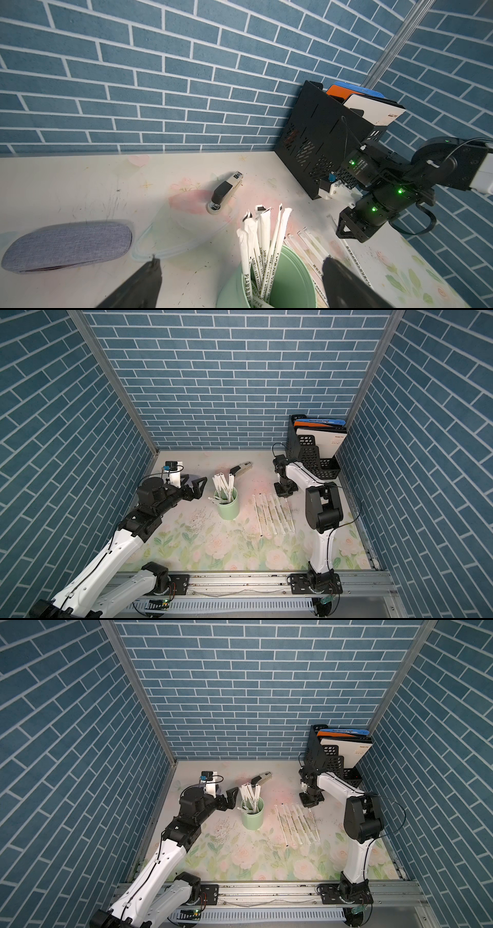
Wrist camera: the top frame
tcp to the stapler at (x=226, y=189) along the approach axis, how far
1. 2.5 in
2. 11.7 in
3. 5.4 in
2. 11.7 in
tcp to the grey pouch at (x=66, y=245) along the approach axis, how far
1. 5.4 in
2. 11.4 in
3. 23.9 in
1. 5.4 in
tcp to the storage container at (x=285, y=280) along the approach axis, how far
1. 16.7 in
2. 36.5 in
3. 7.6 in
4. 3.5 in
4. 3.5 in
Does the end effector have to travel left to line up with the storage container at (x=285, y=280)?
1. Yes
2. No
2. No
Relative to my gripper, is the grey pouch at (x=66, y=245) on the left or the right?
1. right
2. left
2. left
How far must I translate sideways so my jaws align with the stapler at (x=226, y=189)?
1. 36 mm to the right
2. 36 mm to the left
2. 36 mm to the left
